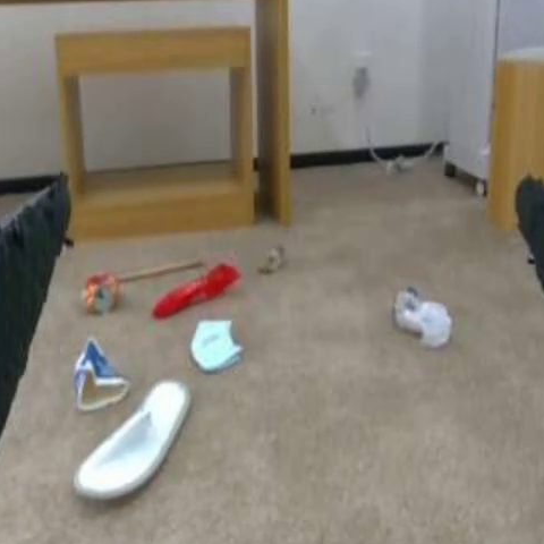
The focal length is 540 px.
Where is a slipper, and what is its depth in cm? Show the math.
Position in the image: (127, 459)
Edge pixels: (90, 498), (188, 393)
Size in the image = sqrt((188 - 90)**2 + (498 - 393)**2) = 144 px
Real size ~ 23.0 cm
Distance from the camera = focal length * real size / size in the image = 540 * 23.0 / 144 = 86.2 cm
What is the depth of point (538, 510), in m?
0.750
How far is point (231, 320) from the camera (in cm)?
123.8
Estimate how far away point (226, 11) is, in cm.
224.3
